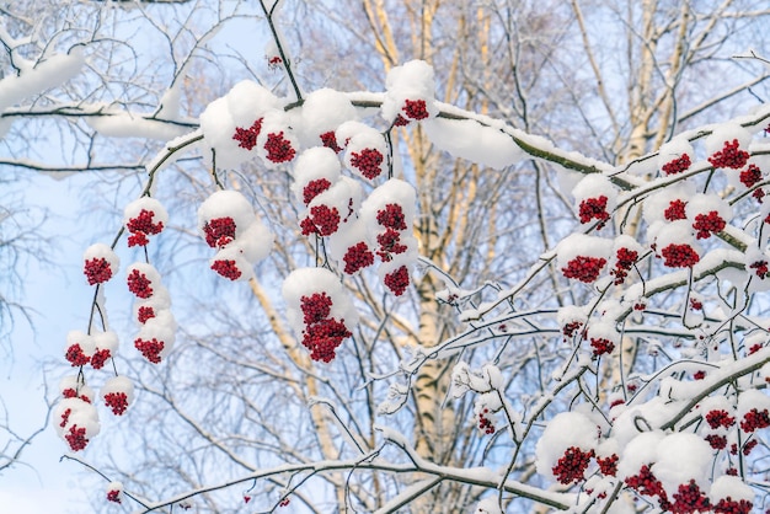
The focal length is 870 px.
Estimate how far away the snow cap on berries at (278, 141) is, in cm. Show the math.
Edge pixels: (275, 109), (275, 166)
True span ≈ 14.0 cm
Span in the image = 166 − 109 = 57 px
Depth = focal length × true span / span in the image = 870 × 14.0 / 57 = 213.7 cm
